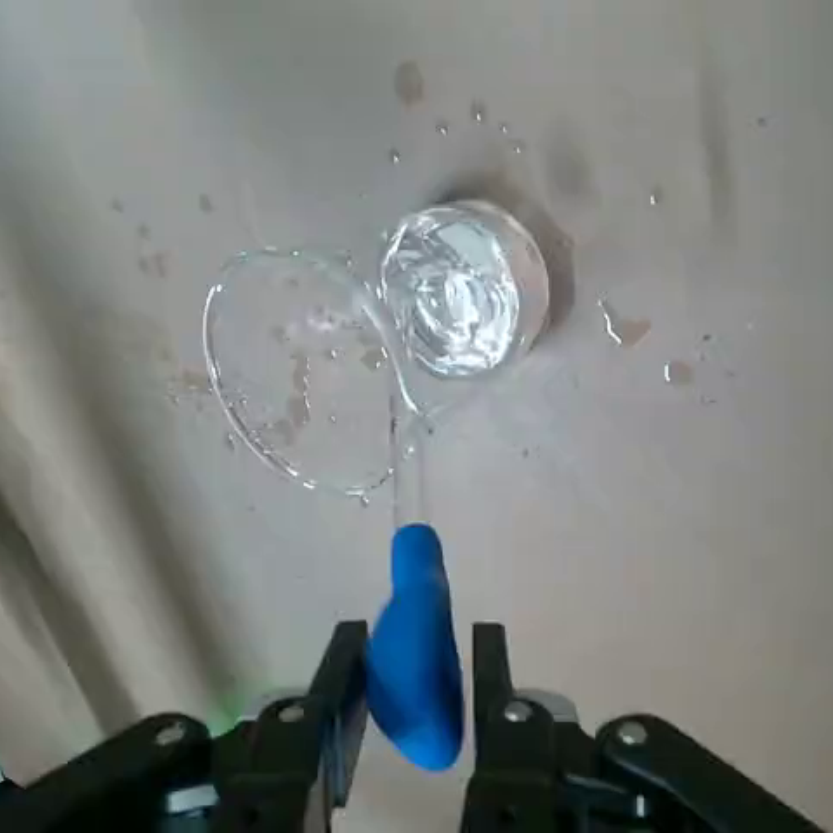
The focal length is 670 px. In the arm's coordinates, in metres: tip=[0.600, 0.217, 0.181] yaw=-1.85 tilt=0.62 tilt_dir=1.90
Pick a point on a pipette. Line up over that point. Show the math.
Pipette: pixel (415, 634)
Spot straight below the gripper: (649, 386)
Error right in the image ≈ 0.006 m (measured in the arm's xy plane; from this camera angle, the point appears left of the landing spot)
Error up in the image ≈ 0.016 m (measured in the arm's xy plane; from this camera angle, the point appears below the landing spot)
Image right, in the arm's axes = (cos(yaw), sin(yaw)) = (cos(-1.85), sin(-1.85)) = (-0.276, -0.961)
Image up, in the arm's axes = (-sin(yaw), cos(yaw)) = (0.961, -0.276)
Move = error right × image right + error up × image up = 0.006 × (-0.276, -0.961) + 0.016 × (0.961, -0.276) = (0.014, -0.010) m
New position = tip + move = (0.600, 0.217) + (0.014, -0.010) = (0.614, 0.207) m
Distance to move = √(0.014² + (-0.010)²) = 0.017 m
Already lined up (within 0.02 m)? 0.017 < 0.02, so yes
